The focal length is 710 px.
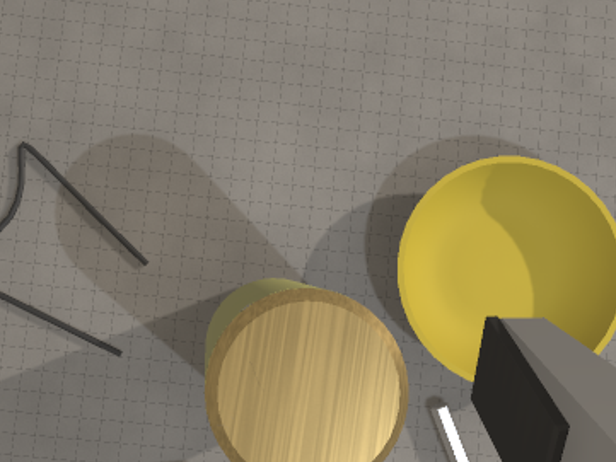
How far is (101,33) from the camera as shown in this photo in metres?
0.34

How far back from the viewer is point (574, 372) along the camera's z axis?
9.4 centimetres

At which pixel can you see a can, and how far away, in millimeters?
(302, 387), 228 millimeters

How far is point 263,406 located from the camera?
0.23m

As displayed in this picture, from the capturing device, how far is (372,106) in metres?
0.36

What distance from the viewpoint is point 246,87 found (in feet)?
1.15

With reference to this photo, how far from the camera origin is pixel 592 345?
13.72 inches

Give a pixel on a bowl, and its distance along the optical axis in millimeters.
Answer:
(509,258), 363 millimeters

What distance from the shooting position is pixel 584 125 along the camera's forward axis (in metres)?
0.38
